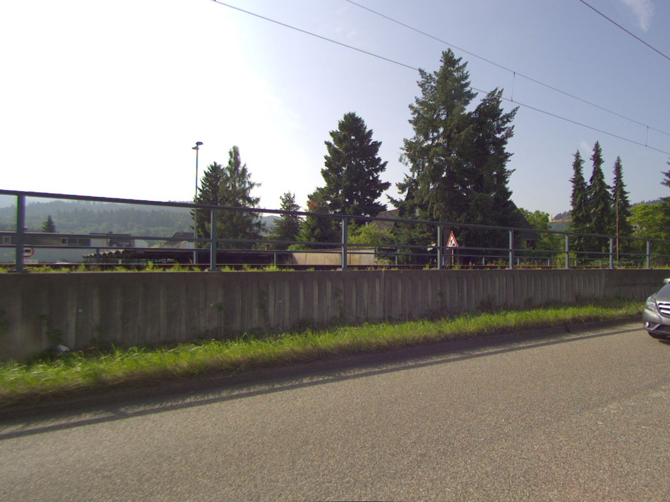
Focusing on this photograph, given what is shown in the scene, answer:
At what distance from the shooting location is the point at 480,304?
30.1 feet

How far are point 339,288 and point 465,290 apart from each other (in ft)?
10.6

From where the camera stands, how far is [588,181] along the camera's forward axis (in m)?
47.6

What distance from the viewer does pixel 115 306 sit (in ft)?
19.1

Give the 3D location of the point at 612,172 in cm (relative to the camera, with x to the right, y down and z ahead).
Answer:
(3163, -861, 4519)

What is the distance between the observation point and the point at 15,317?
5336 mm

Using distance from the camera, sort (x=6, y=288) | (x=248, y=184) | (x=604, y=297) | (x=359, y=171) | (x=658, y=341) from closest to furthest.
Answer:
(x=6, y=288), (x=658, y=341), (x=604, y=297), (x=359, y=171), (x=248, y=184)

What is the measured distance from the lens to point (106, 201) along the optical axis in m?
5.97

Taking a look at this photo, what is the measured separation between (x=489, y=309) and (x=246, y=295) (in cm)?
544

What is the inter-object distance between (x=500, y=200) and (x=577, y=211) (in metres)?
19.6

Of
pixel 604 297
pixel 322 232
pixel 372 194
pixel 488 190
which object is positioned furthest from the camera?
pixel 372 194

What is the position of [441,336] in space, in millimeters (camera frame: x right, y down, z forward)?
(1760, 1347, 6692)

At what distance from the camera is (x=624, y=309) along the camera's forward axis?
9.90 meters

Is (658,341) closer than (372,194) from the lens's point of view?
Yes

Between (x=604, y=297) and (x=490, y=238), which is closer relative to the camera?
(x=604, y=297)

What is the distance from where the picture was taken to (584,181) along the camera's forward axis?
47651 millimetres

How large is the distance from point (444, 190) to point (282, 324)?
27.0 metres

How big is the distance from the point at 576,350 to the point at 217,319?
5.78m

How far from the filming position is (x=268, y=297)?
687 centimetres

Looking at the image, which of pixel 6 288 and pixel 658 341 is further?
pixel 658 341

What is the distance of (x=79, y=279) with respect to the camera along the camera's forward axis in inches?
221

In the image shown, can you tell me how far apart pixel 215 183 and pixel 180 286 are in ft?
252

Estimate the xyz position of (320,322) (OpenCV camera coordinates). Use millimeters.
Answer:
(-234, 1217, 7279)
